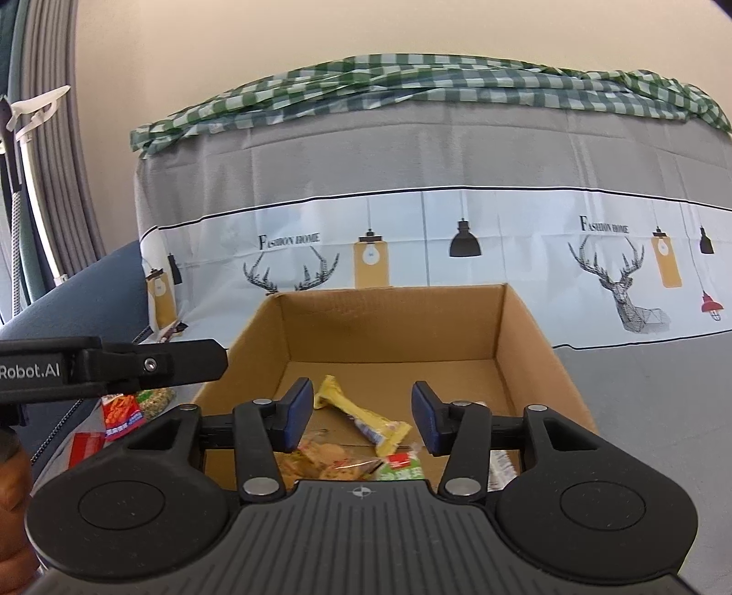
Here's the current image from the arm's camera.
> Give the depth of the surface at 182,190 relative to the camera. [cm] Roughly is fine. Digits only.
62
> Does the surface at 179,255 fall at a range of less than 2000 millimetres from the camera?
yes
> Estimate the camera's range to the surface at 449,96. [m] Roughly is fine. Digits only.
0.53
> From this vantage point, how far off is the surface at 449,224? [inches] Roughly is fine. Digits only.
23
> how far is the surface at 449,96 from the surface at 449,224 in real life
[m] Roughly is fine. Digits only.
0.25
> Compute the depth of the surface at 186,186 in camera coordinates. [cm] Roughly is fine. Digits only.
62
